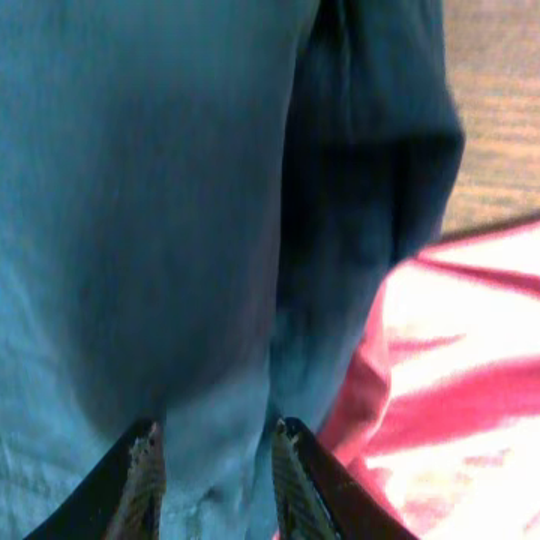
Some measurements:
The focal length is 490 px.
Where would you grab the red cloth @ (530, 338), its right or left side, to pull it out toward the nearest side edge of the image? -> Right.
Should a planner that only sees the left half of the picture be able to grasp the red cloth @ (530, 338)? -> No.
